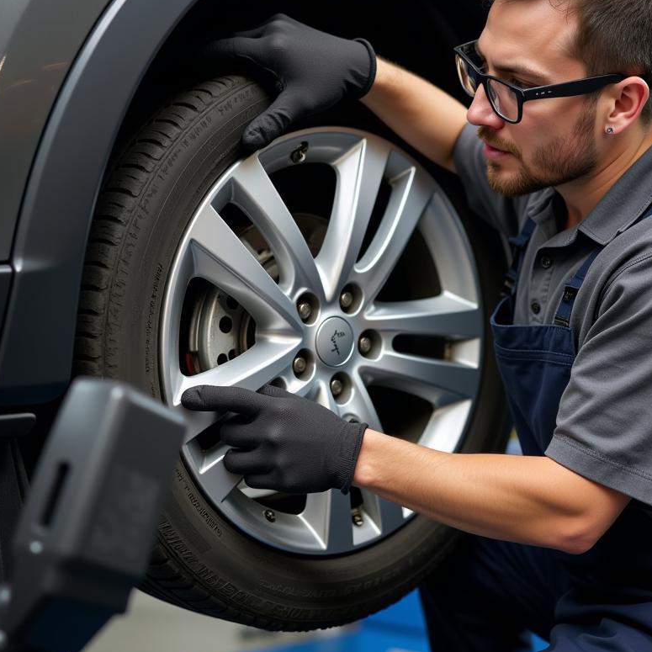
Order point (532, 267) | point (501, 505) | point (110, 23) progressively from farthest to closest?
1. point (532, 267)
2. point (501, 505)
3. point (110, 23)

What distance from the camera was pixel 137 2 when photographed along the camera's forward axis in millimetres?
1080

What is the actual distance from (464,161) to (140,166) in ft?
1.96

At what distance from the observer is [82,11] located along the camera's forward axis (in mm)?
1038

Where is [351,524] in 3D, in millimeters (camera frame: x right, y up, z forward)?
(37, -288, 1458)

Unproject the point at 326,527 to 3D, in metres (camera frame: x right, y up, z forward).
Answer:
(0.00, -0.29, 1.42)

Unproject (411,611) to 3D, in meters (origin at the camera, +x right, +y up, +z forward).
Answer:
(0.23, -0.75, 2.64)

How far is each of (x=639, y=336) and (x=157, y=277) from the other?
593 millimetres

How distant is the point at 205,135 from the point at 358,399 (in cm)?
45

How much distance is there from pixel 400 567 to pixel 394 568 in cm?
2

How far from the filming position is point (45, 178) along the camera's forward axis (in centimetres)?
103

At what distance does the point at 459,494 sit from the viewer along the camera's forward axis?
1.28 m

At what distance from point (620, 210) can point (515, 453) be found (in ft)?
2.49

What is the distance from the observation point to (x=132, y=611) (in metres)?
3.90

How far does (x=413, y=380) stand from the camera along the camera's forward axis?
153 centimetres

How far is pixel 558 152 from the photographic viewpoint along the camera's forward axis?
138cm

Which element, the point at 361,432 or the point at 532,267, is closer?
the point at 361,432

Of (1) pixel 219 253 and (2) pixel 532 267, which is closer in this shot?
(1) pixel 219 253

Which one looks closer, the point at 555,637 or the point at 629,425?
the point at 629,425

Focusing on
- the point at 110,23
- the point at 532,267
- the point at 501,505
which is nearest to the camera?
the point at 110,23

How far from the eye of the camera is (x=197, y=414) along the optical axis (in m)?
1.25

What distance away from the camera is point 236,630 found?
3475 millimetres

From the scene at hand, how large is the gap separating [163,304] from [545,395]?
0.56 metres
